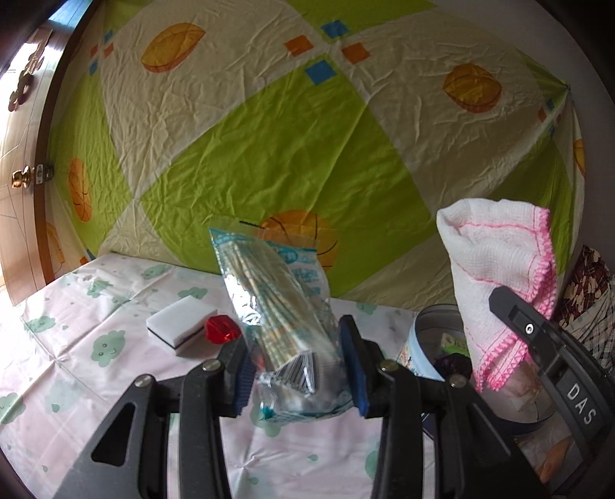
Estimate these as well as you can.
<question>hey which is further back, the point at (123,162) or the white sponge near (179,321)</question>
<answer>Ranking the point at (123,162) and the white sponge near (179,321) by depth, the farther comes out as the point at (123,162).</answer>
